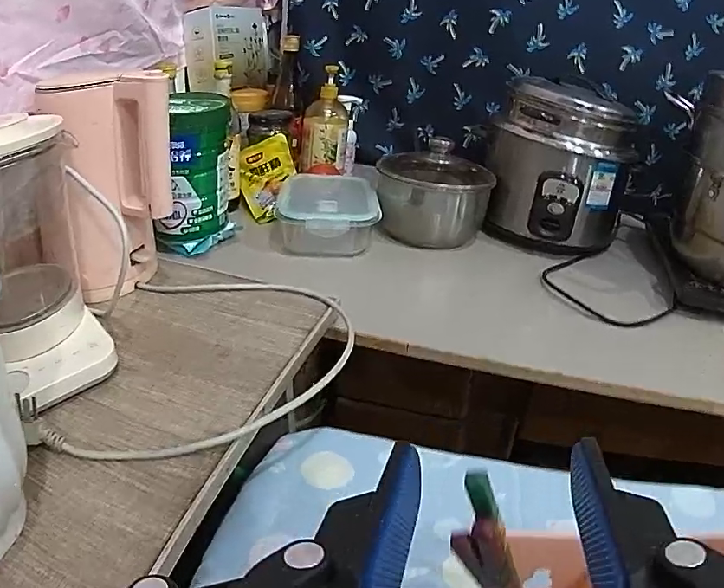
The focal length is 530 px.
(1) Where along the depth axis is the point at (x=227, y=370), counting from the camera?
1: 482 millimetres 2: 218 millimetres 3: 717 millimetres 4: 324 millimetres
Solution: 1
(2) Tell me how far into the scene the point at (x=543, y=320) sits, measured from the camera.
1: 1376 millimetres 2: 643 millimetres
Solution: 2
(3) Work out how far the point at (x=177, y=171) is from the point at (x=378, y=519).
1: 393 millimetres 2: 666 millimetres
Solution: 2
(4) How far is the point at (x=454, y=472) away from the point at (x=543, y=320)?
1: 31 millimetres 2: 264 millimetres 3: 63 millimetres 4: 129 millimetres
Solution: 2
(5) Say how far the point at (x=660, y=429) is from the point at (x=227, y=370).
1: 586 millimetres 2: 1063 millimetres 3: 1929 millimetres 4: 3498 millimetres
Solution: 1
(6) How far off is the point at (x=660, y=429) from whoever took this picture?
1: 226 millimetres 2: 655 millimetres 3: 385 millimetres 4: 133 millimetres
Solution: 2
(7) The point at (x=177, y=171) vs the point at (x=64, y=283), which is nearer the lens?
1: the point at (x=64, y=283) 2: the point at (x=177, y=171)
Solution: 1
